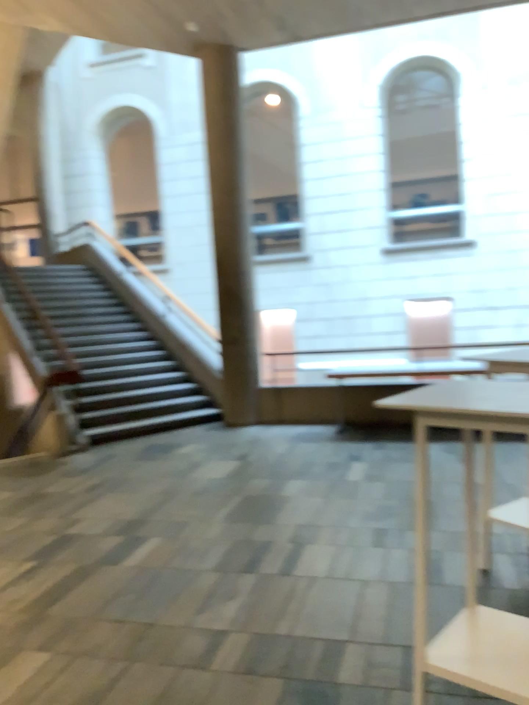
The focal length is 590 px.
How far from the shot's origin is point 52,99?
3477 millimetres

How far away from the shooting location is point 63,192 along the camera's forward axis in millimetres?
3307

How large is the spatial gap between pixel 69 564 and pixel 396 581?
1972mm

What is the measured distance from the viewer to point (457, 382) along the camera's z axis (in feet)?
6.65

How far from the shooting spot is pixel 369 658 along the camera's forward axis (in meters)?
2.51

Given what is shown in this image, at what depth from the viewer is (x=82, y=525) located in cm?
431

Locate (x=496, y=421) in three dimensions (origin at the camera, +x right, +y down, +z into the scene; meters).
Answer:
(0.69, 0.21, 1.79)

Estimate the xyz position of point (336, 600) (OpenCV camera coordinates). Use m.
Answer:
(0.36, 1.26, 3.00)

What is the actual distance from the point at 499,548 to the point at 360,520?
1.03m

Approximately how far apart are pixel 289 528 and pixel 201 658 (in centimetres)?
148

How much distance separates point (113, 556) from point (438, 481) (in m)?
2.44

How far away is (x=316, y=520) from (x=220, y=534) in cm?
67

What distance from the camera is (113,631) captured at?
285 centimetres

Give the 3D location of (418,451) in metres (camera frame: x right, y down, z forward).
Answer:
(0.51, 0.34, 1.98)

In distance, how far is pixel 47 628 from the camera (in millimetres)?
2926

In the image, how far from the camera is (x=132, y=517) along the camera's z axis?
173 inches

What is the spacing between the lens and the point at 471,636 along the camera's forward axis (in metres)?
2.13
